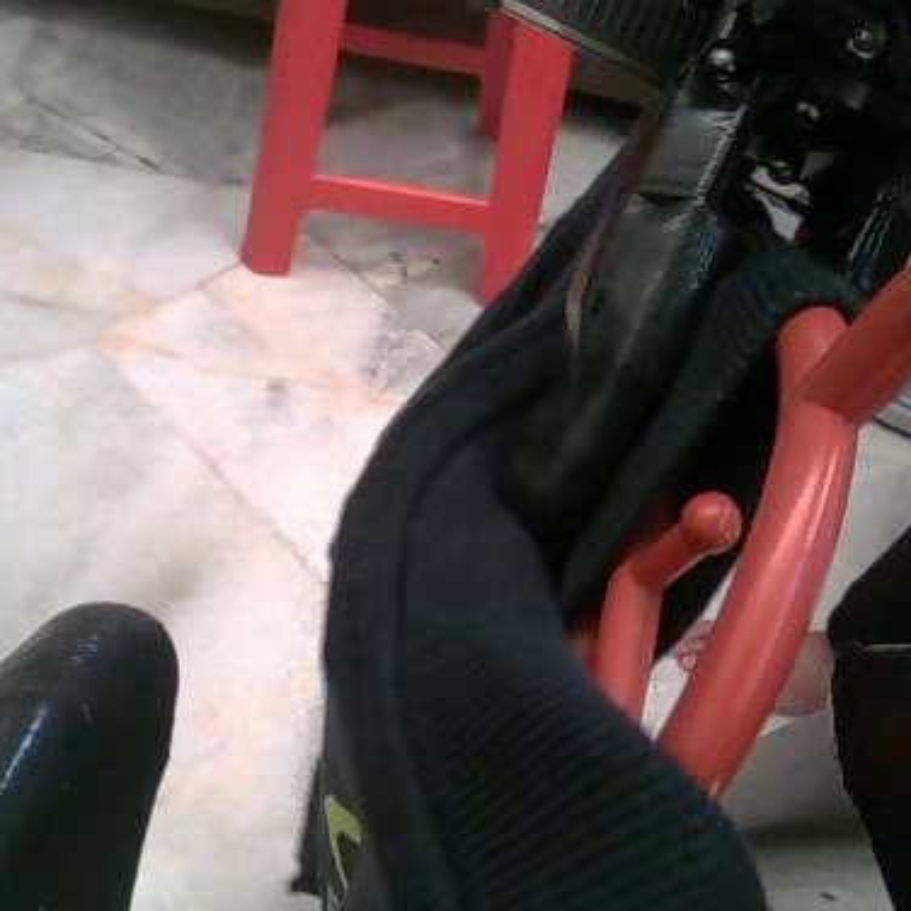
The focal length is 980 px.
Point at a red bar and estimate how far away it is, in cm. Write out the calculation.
Pixel: (354, 197)
Opposite edges: (311, 189), (486, 217)
Size in pixels = √((486 − 311)² + (217 − 189)²) = 177 px
True size ≈ 19.4 cm
Distance = focal length × true size / size in pixels = 980 × 19.4 / 177 = 107.4 cm
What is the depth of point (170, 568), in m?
0.912
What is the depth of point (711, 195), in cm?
12.4
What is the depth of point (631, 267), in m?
0.124
